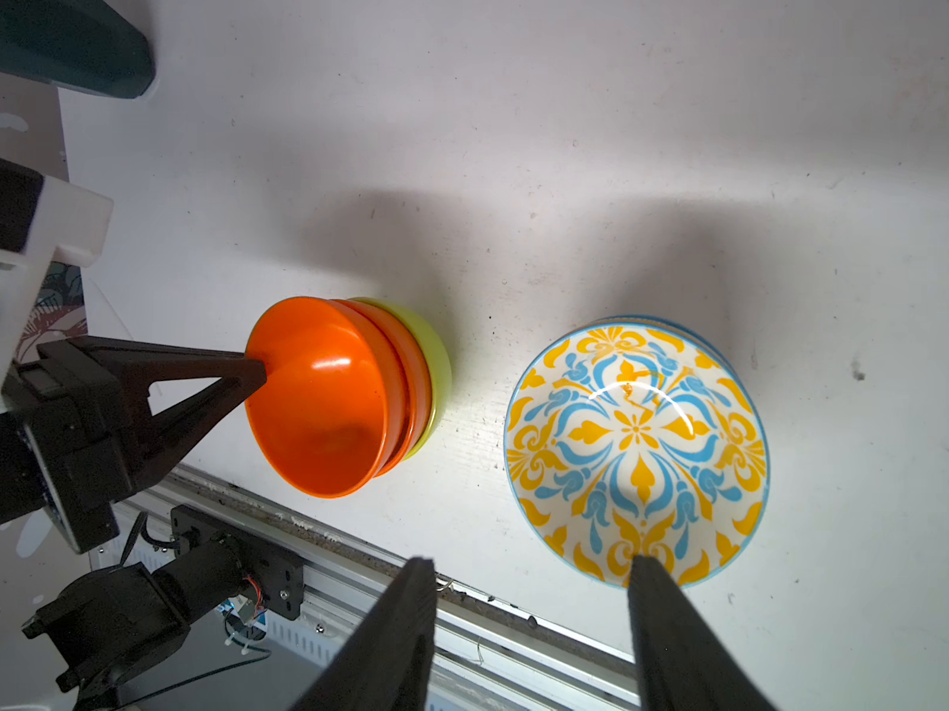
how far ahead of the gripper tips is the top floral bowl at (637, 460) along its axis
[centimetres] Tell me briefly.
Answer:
Approx. 12 centimeters.
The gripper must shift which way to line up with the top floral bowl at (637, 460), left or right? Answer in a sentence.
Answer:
It's right for the top floral bowl at (637, 460).
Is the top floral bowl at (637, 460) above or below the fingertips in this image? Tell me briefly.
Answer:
The top floral bowl at (637, 460) appears above the fingertips in the image.
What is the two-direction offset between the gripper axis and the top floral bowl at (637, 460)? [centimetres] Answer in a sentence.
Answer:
Shift 6 centimeters to the right and 7 centimeters down.
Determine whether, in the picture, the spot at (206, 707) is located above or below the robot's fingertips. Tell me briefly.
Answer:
In the picture, the spot at (206, 707) is below the robot's fingertips.
